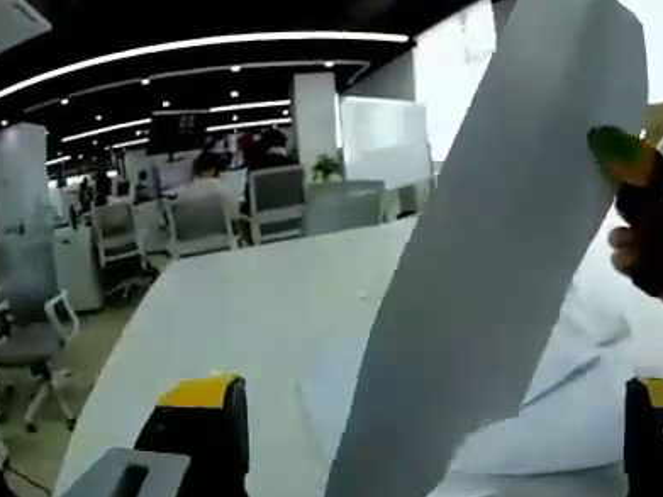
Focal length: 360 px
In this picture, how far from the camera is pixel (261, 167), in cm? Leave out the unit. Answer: 261.5
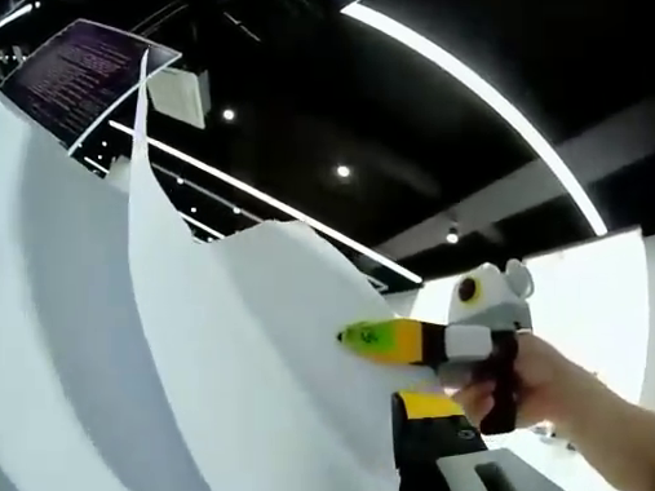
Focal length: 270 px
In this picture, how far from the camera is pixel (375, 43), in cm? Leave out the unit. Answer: 162.1
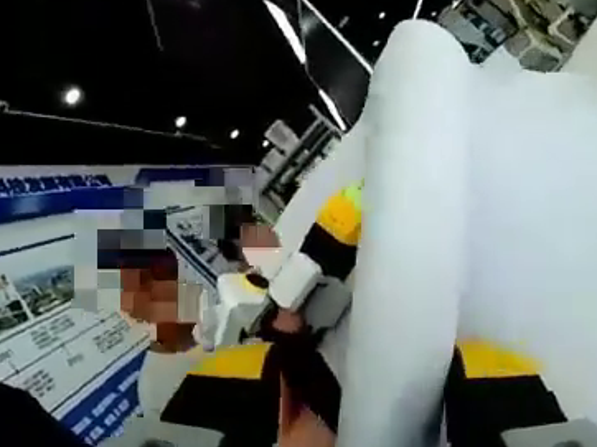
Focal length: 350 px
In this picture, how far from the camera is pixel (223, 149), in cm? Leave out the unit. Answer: 478.8
